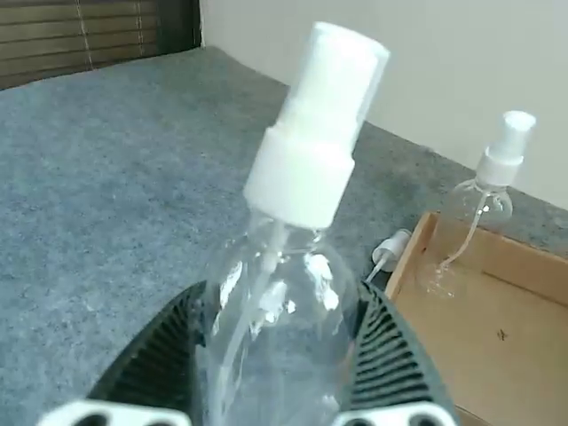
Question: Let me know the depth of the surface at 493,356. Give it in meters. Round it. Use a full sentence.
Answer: From the lens, the surface at 493,356 is about 0.28 meters away.

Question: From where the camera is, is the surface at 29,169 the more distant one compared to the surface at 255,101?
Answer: nope

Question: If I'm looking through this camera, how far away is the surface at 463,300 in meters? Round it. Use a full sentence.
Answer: From the viewpoint of this photo, the surface at 463,300 is 0.31 meters away.

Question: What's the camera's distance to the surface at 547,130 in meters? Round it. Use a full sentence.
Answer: In this image, the depth of the surface at 547,130 is roughly 0.39 meters.

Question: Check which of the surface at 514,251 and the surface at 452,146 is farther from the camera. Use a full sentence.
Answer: Checking the surface at 514,251 against the surface at 452,146, the farther from the camera turns out to be the surface at 452,146.

